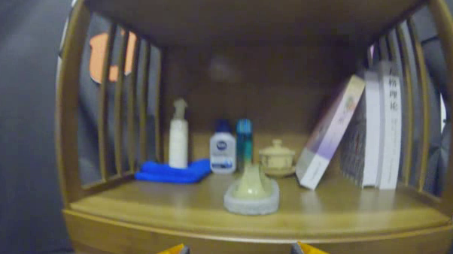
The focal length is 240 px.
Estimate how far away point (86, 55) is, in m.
0.861
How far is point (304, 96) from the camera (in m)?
0.551
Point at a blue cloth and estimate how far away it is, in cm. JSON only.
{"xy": [156, 172], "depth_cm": 46.9}
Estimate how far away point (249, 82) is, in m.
0.564
